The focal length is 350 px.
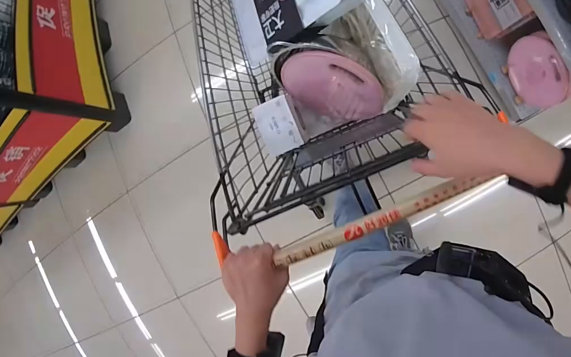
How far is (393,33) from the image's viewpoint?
0.715m

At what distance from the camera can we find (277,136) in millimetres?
937

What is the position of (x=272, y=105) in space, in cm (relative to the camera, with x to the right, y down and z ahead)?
(-3.9, -19.3, 93.5)

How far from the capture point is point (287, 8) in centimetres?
82.6

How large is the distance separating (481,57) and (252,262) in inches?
51.43

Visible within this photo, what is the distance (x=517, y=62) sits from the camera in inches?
42.52

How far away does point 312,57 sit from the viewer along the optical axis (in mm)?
845

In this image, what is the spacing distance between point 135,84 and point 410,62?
1.505 metres

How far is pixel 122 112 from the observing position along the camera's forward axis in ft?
5.516

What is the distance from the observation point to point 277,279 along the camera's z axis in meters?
0.510

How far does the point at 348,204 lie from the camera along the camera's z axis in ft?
3.405

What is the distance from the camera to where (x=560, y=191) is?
269 mm

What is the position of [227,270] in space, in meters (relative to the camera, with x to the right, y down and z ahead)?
(-0.092, 0.136, 0.513)

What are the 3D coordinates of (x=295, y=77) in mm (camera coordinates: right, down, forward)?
(20, -275, 937)

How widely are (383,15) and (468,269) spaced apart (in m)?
0.586
